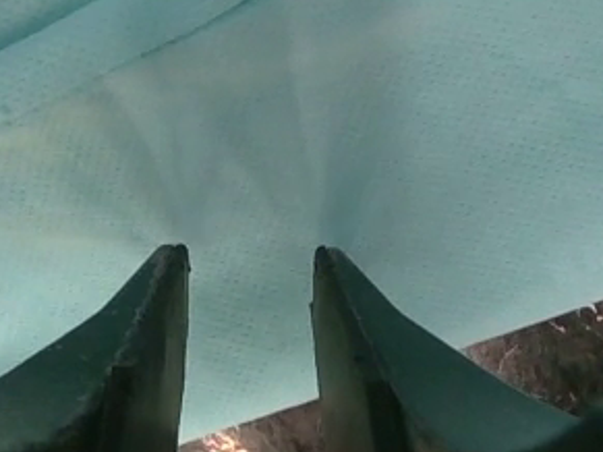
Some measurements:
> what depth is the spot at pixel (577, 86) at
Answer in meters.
Looks like 0.146 meters.
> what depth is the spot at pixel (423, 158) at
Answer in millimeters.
151 millimeters.
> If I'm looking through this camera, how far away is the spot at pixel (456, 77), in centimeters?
Estimated at 14.2 centimeters.
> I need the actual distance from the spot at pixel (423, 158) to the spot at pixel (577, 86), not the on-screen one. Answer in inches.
Approximately 1.2 inches.
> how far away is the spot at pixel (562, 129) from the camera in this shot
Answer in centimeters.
I'd estimate 15.1 centimeters.
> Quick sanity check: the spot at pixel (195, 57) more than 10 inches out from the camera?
No
